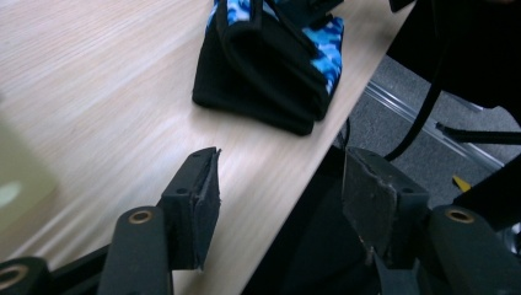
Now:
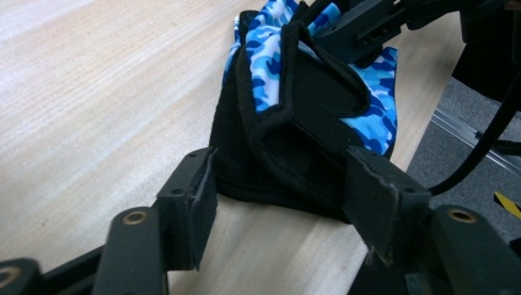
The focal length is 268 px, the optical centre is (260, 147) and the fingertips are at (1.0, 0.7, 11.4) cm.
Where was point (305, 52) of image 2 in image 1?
[268, 13]
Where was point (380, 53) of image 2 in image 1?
[329, 20]
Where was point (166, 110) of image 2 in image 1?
[163, 57]
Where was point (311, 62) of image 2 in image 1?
[273, 20]
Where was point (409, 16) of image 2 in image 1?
out of view
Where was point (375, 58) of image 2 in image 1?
[326, 23]
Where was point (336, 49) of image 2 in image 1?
[294, 13]
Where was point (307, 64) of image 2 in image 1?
[270, 21]
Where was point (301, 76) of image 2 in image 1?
[267, 25]
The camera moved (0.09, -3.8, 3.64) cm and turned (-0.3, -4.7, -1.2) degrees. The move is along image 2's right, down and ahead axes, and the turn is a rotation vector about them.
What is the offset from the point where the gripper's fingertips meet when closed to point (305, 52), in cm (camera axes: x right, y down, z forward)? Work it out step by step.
Same point in image 1: (268, 13)
Lens distortion: small
Corrected for the turn = (268, 13) rotated by (0.3, 4.7, 1.2) degrees = (293, 11)
Parallax in y = 11 - 52 = -41 px
Pixels from centre = 11 - 147 = -136 px
Depth = (focal length * move down - pixels from centre * move ahead) / parallax = (268 * (-3.8) - (-136) * 3.64) / (-41) = (-1018.4 - (-495.04)) / (-41) = -523.36 / (-41) = 12.8 cm
Right of the camera = (x - centre x) * depth / focal length = (305 - 260) * 12.8 / 268 = 2.1 cm
Down from the camera = (y - centre y) * depth / focal length = (52 - 147) * 12.8 / 268 = -4.5 cm
Offset = (right, down, depth) - fingertips = (2.1, -4.5, 12.8) - (1.0, 0.7, 11.4) = (1.1, -5.2, 1.4) cm
Is that point where the fingertips would close? no
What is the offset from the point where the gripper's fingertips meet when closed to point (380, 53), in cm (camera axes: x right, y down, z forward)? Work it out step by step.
Same point in image 1: (329, 20)
Lens distortion: small
Corrected for the turn = (329, 20) rotated by (0.3, 4.7, 1.2) degrees = (356, 17)
Parallax in y = 17 - 53 = -36 px
Pixels from centre = 17 - 147 = -130 px
Depth = (focal length * move down - pixels from centre * move ahead) / parallax = (268 * (-3.8) - (-130) * 3.64) / (-36) = (-1018.4 - (-473.2)) / (-36) = -545.2 / (-36) = 15.1 cm
Right of the camera = (x - centre x) * depth / focal length = (380 - 260) * 15.1 / 268 = 6.8 cm
Down from the camera = (y - centre y) * depth / focal length = (53 - 147) * 15.1 / 268 = -5.3 cm
Offset = (right, down, depth) - fingertips = (6.8, -5.3, 15.1) - (1.0, 0.7, 11.4) = (5.8, -6.0, 3.7) cm
Is that point where the fingertips would close? no
